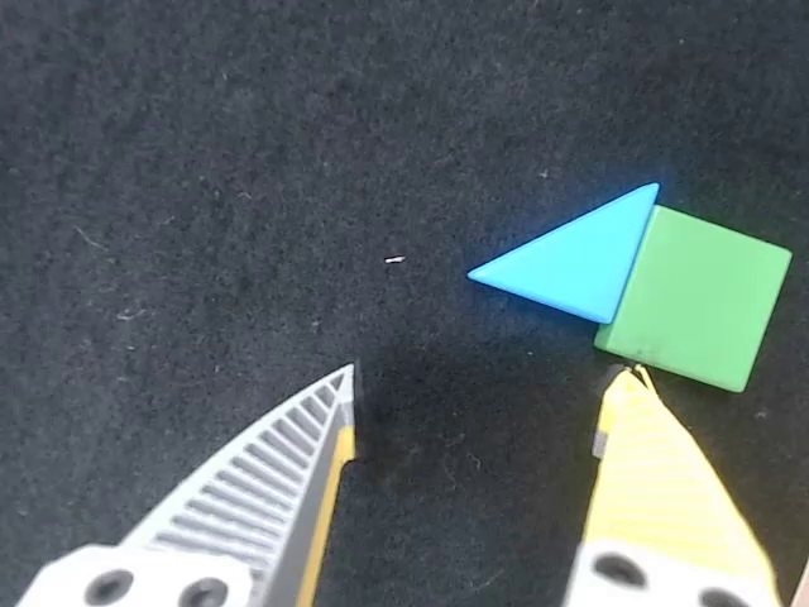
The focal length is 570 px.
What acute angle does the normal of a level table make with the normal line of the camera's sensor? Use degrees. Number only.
7
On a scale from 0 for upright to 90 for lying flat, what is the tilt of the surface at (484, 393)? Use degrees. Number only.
90
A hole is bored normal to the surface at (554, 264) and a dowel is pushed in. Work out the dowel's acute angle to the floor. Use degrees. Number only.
89
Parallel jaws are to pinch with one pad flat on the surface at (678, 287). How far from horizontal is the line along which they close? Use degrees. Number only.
90
